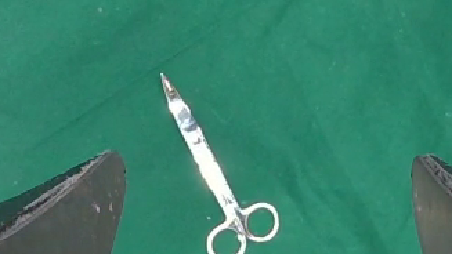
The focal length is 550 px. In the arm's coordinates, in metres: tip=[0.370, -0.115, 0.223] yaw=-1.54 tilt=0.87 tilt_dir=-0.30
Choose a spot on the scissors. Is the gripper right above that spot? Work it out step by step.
Scissors: at (237, 220)
Going straight down, the gripper lands at: (164, 105)
Offset right in the picture ≈ 0.048 m
Offset up in the picture ≈ -0.080 m
Picture right, in the arm's axes = (cos(yaw), sin(yaw)) = (cos(-1.54), sin(-1.54)) = (0.031, -1.000)
Picture up, in the arm's axes = (-sin(yaw), cos(yaw)) = (1.000, 0.031)
Move = offset right × picture right + offset up × picture up = 0.048 × (0.031, -1.000) + (-0.080) × (1.000, 0.031) = (-0.079, -0.050) m
Target = tip + move = (0.370, -0.115) + (-0.079, -0.050) = (0.291, -0.165) m
Distance to move = √((-0.079)² + (-0.050)²) = 0.093 m
Lined up (within 0.02 m)? 0.093 ≥ 0.02, so no
